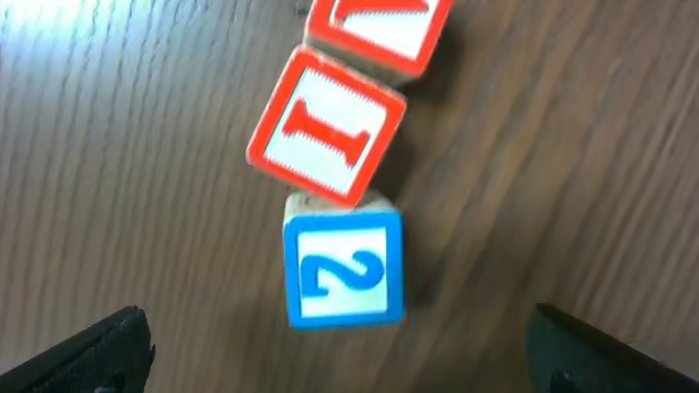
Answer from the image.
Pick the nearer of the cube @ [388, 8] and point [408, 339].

the cube @ [388, 8]

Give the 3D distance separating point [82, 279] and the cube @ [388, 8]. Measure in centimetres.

roughly 12.1 centimetres

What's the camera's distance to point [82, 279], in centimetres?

roughly 12.7 centimetres

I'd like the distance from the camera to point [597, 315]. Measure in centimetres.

roughly 15.1 centimetres

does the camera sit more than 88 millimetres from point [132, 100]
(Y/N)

Y

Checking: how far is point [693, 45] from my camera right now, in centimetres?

roughly 13.5 centimetres

